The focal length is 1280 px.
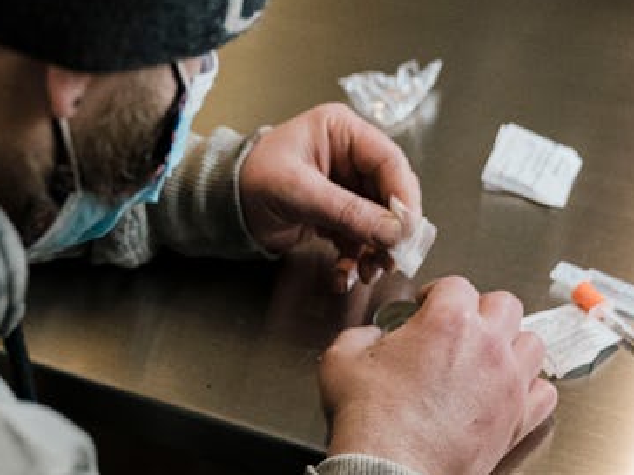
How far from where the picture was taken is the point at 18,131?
0.72m

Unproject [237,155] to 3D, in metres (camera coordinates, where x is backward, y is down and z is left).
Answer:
(-1.05, -0.07, 0.07)

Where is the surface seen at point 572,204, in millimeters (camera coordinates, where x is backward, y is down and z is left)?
(-1075, -28, -215)

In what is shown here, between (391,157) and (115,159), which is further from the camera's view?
(391,157)

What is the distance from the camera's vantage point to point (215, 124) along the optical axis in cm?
115

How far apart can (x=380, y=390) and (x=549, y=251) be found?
24 cm

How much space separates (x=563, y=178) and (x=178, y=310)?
0.35 metres

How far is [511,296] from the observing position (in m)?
0.96

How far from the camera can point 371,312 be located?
38.7 inches

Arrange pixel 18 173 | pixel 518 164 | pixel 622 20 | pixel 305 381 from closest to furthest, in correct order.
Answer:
pixel 18 173
pixel 305 381
pixel 518 164
pixel 622 20

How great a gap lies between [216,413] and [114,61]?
1.01ft

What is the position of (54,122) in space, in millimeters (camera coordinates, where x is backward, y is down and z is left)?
(-726, -65, 148)

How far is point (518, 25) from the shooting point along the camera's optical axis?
1297 mm

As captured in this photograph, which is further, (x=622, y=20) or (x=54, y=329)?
(x=622, y=20)

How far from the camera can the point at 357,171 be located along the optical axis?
1068 millimetres

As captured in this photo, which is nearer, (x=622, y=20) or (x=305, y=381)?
(x=305, y=381)

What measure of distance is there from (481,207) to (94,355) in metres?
0.35

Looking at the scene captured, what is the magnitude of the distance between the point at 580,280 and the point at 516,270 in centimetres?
5

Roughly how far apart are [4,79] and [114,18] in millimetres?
79

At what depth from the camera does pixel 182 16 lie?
2.18 feet

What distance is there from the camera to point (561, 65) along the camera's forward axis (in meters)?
1.24

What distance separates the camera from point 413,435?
0.85 m

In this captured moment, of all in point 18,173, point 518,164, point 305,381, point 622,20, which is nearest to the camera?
point 18,173
